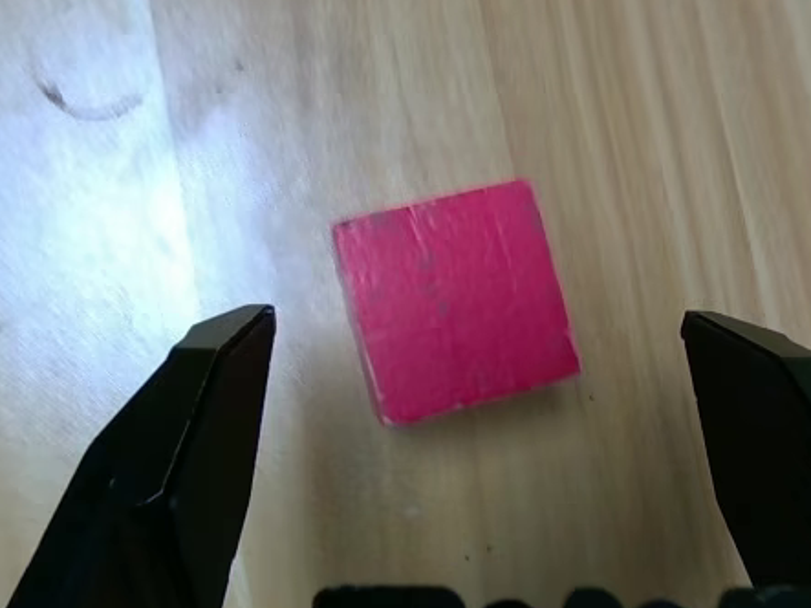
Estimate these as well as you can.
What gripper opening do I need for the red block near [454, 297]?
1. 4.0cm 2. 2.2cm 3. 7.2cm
1
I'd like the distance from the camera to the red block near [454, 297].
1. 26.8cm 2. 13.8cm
2
